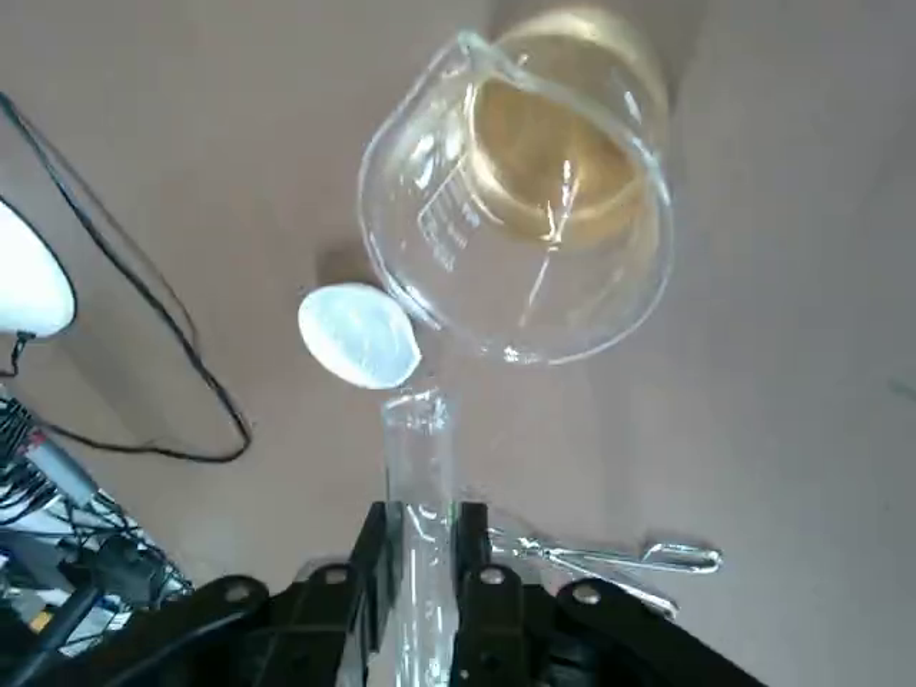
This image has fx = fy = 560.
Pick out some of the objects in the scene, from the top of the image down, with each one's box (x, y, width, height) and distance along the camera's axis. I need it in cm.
glass beaker: [359, 9, 312, 355], 20.3 cm
white round lamp: [0, 196, 76, 142], 37.9 cm
white plastic weighing dish: [298, 283, 123, 106], 29.0 cm

